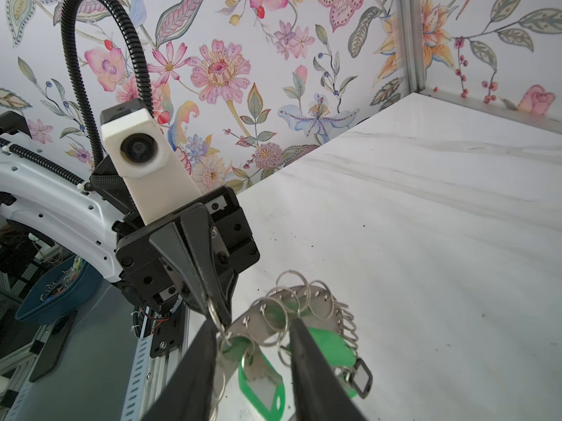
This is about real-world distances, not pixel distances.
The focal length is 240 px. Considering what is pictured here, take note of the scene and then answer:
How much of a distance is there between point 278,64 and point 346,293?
0.529 metres

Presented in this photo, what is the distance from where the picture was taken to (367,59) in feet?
2.123

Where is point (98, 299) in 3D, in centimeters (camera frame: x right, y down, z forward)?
(-53.0, 24.3, 63.1)

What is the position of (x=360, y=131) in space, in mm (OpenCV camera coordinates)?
(207, -199, 654)

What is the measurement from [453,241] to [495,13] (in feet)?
1.319

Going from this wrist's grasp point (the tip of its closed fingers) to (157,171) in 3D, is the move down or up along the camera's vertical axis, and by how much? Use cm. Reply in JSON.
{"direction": "up", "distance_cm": 7.3}

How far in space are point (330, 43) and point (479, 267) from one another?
21.57 inches

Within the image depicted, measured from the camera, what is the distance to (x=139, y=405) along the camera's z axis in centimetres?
38.4

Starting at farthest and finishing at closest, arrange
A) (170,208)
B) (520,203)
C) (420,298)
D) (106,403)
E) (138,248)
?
(106,403) → (520,203) → (420,298) → (170,208) → (138,248)

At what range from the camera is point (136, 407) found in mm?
385

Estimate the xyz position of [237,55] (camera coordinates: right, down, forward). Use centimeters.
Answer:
(-11.1, -36.2, 56.1)

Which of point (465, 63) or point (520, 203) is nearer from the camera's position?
point (520, 203)

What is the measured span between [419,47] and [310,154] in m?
0.363

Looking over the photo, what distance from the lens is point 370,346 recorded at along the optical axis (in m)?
0.329

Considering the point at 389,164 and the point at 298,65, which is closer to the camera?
the point at 389,164

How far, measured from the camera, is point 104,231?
274 mm

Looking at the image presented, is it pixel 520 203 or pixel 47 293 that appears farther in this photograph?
pixel 47 293

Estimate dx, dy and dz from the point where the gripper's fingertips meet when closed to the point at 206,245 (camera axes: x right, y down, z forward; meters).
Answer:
(-0.035, -0.025, 0.052)

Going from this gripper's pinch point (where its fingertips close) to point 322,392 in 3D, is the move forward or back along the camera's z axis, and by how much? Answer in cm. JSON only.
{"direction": "back", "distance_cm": 3.1}

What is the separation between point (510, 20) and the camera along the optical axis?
0.445 m

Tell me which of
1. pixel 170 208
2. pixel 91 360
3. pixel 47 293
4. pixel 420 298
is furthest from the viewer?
pixel 47 293

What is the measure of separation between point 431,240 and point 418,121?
0.319 m

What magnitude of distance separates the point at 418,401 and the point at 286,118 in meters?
0.610

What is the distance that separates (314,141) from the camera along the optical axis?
0.740m

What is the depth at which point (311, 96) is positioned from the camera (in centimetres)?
66.4

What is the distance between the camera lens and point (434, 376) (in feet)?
0.952

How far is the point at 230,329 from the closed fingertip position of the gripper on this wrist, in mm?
31
